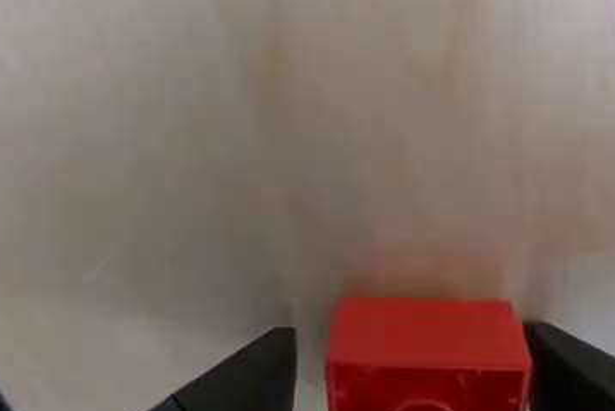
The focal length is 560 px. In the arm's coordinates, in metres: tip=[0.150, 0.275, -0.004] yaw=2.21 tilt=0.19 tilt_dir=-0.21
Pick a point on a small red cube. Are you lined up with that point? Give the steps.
Small red cube: pixel (426, 399)
Going straight down, the gripper lands at: (414, 347)
Error right in the image ~ 0.003 m
Error up in the image ~ 0.007 m (measured in the arm's xy plane; from this camera angle, the point appears below the landing spot)
Image right, in the arm's axes = (cos(yaw), sin(yaw)) = (cos(2.21), sin(2.21)) = (-0.597, 0.803)
Image up, in the arm's axes = (-sin(yaw), cos(yaw)) = (-0.803, -0.597)
Move = error right * image right + error up * image up = 0.003 * (-0.597, 0.803) + 0.007 * (-0.803, -0.597) = (-0.007, -0.002) m
Goal = tip + move = (0.150, 0.275) + (-0.007, -0.002) = (0.143, 0.273) m
Distance to move = sqrt((-0.007)**2 + (-0.002)**2) = 0.007 m
Lined up (within 0.02 m)? 0.007 < 0.02, so yes
